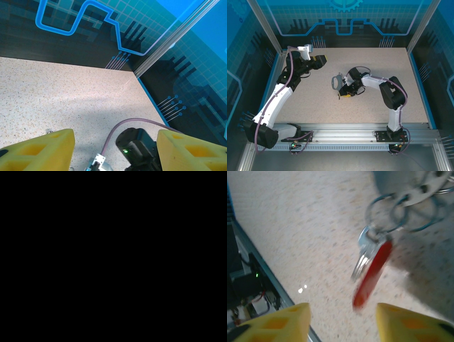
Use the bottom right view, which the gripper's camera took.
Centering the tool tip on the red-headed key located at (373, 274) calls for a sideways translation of 1.8 cm right.
